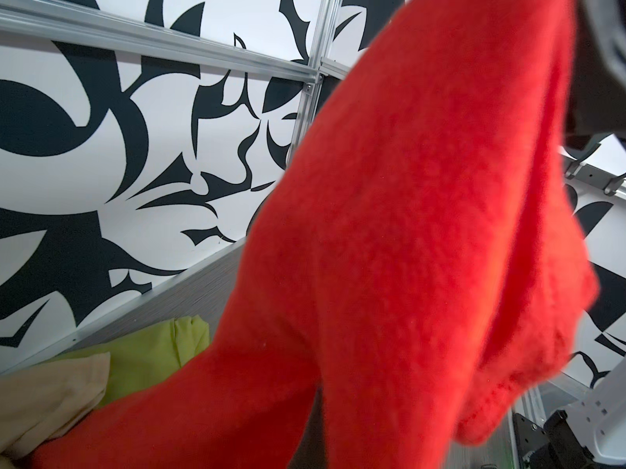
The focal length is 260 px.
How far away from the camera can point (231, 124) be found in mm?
565

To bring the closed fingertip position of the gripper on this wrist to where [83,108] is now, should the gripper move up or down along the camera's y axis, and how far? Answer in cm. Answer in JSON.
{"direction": "up", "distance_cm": 19.8}

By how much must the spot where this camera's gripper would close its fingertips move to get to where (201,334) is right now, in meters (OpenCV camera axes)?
(-0.190, 0.105, 0.368)

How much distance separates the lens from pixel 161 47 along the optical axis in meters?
0.368

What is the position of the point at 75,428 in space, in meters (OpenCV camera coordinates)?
(-0.258, 0.199, 0.333)

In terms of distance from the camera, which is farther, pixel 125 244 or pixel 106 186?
pixel 125 244

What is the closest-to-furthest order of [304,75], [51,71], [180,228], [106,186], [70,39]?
[70,39]
[51,71]
[106,186]
[180,228]
[304,75]

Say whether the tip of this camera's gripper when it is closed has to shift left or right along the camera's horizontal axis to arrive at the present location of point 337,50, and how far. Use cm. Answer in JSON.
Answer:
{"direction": "right", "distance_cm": 5.3}

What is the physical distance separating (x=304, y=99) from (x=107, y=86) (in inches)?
17.91

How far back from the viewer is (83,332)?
49.1 centimetres

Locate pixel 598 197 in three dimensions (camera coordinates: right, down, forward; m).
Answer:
(0.606, -0.072, 0.481)

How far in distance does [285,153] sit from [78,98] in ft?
1.543

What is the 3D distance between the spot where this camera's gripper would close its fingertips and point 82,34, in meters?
0.409

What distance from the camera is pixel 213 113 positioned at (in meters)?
0.516

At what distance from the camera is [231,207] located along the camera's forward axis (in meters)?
0.689

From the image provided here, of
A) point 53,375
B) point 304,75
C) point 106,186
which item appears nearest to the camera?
point 53,375

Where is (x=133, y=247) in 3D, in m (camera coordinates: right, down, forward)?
(-0.317, 0.021, 0.516)

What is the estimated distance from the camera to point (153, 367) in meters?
0.402

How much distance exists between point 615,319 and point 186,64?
1019 millimetres

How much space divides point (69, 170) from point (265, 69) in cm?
35.1

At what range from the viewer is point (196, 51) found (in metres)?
0.407

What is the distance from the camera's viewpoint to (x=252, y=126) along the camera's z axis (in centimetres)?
61.6

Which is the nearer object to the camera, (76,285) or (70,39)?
(70,39)

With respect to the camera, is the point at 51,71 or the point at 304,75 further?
the point at 304,75

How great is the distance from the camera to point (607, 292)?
1.742ft

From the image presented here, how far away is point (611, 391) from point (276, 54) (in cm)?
76.2

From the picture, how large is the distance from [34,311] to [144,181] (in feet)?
0.732
